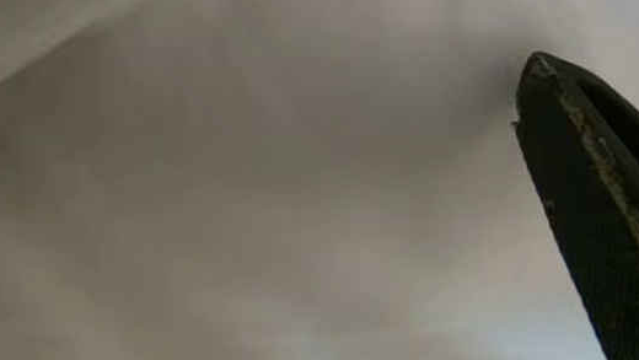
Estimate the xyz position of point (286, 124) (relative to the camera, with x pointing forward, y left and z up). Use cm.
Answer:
(13.4, 0.6, 0.9)

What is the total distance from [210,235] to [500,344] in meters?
0.052

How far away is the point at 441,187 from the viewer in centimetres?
14.1

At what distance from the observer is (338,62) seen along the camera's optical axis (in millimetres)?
126

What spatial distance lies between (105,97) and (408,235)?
5.7cm

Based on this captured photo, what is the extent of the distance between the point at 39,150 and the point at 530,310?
0.086 metres

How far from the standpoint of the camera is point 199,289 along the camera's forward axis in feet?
0.465

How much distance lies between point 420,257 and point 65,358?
0.065m

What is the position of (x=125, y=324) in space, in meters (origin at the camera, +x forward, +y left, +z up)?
(0.141, 0.035, -0.026)

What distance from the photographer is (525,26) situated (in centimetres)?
12.6

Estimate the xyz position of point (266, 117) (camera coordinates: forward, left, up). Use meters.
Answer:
(0.132, 0.009, 0.010)

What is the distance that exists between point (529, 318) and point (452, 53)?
0.048 m

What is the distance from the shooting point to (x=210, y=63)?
0.407 ft

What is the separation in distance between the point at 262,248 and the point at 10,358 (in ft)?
0.161

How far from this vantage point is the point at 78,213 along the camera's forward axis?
0.133m

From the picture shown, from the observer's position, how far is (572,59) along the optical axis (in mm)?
129

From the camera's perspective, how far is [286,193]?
0.456 feet

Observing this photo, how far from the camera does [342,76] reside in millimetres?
128
